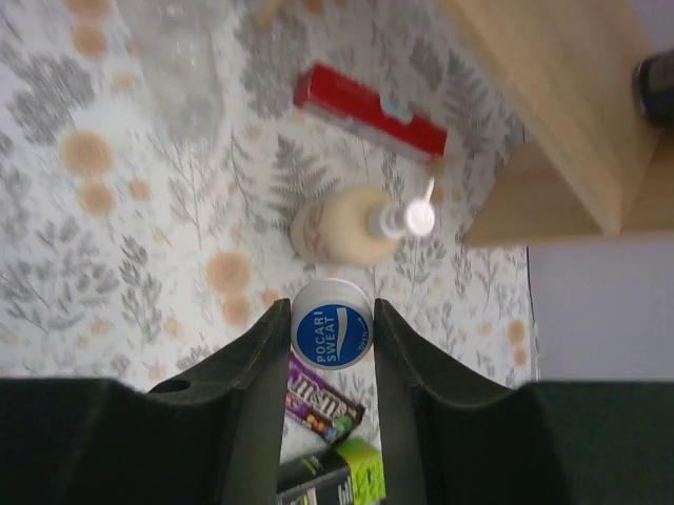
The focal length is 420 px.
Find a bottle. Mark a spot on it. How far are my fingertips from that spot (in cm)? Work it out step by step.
Where the fingertips would meet: at (333, 310), depth ≈ 14.9 cm
Bottle: at (354, 225), depth ≈ 36.5 cm
Forward = object depth − fingertip depth = 36.5 − 14.9 = 21.6 cm
Right of the fingertips ≈ 1.6 cm
Down from the fingertips ≈ -4.7 cm
Straight-line distance = √(forward² + right² + down²) = √(21.6² + 1.6² + (-4.7)²) = 22.2 cm
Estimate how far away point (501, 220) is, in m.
0.544
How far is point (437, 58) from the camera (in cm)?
57.6
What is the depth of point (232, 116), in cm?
44.2
